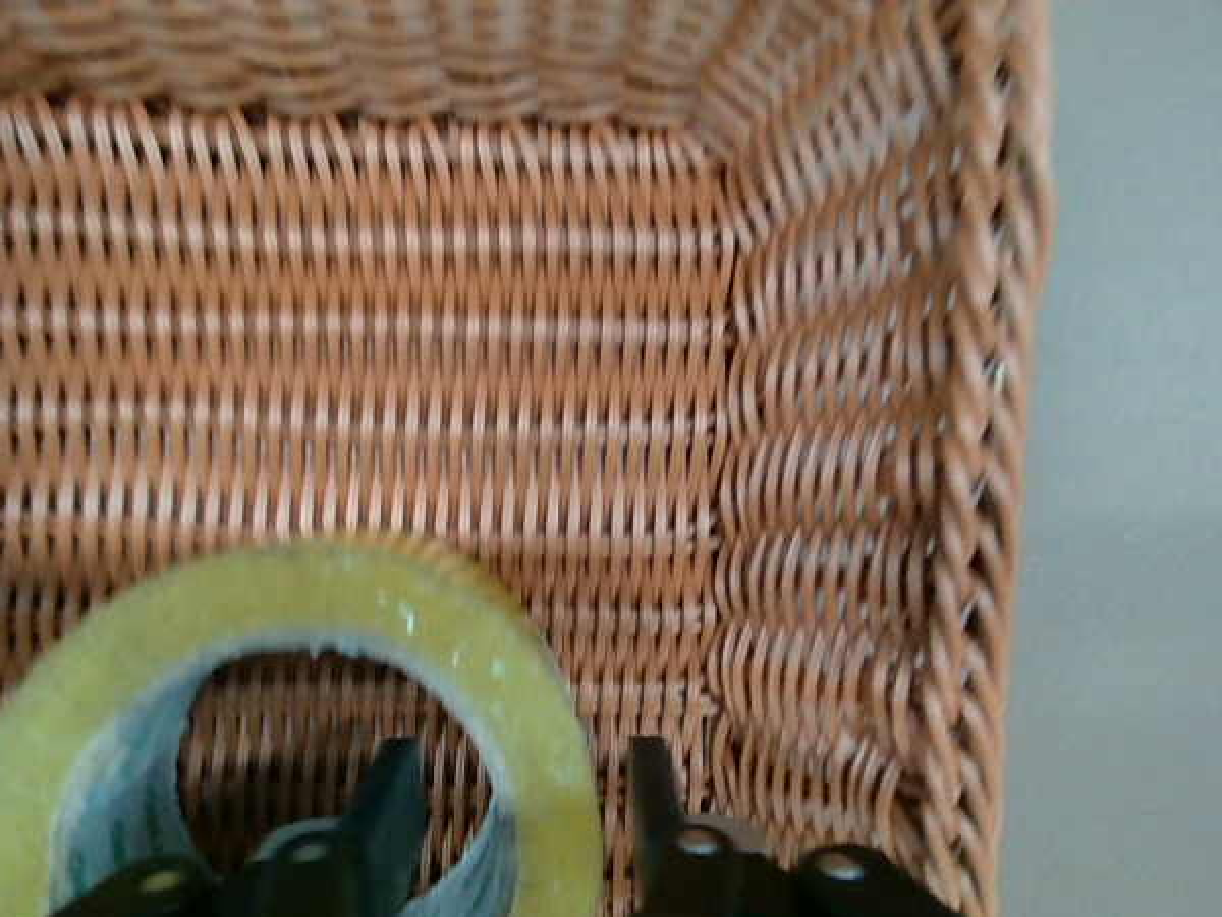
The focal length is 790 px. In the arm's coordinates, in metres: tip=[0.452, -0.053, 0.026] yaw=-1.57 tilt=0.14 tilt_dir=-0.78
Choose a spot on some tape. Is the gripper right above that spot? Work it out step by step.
Tape: at (70, 793)
Going straight down, the gripper lands at: (523, 779)
Gap right in the picture ≈ -0.079 m
Gap up in the picture ≈ 0.009 m
Picture right, in the arm's axes = (cos(yaw), sin(yaw)) = (cos(-1.57), sin(-1.57)) = (0.001, -1.000)
Picture up, in the arm's axes = (-sin(yaw), cos(yaw)) = (1.000, 0.001)
Move = gap right × picture right + gap up × picture up = -0.079 × (0.001, -1.000) + 0.009 × (1.000, 0.001) = (0.009, 0.079) m
Target = tip + move = (0.452, -0.053) + (0.009, 0.079) = (0.461, 0.026) m
Length of the move = √(0.009² + 0.079²) = 0.080 m
Lined up (within 0.02 m)? 0.080 ≥ 0.02, so no
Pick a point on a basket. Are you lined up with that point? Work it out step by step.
Basket: at (632, 300)
Going straight down, the gripper lands at: (523, 779)
Gap right in the picture ≈ 0.027 m
Gap up in the picture ≈ 0.104 m
Picture right, in the arm's axes = (cos(yaw), sin(yaw)) = (cos(-1.57), sin(-1.57)) = (0.001, -1.000)
Picture up, in the arm's axes = (-sin(yaw), cos(yaw)) = (1.000, 0.001)
Move = gap right × picture right + gap up × picture up = 0.027 × (0.001, -1.000) + 0.104 × (1.000, 0.001) = (0.104, -0.027) m
Target = tip + move = (0.452, -0.053) + (0.104, -0.027) = (0.556, -0.080) m
Length of the move = √(0.104² + (-0.027)²) = 0.107 m
Lined up (within 0.02 m)? 0.107 ≥ 0.02, so no
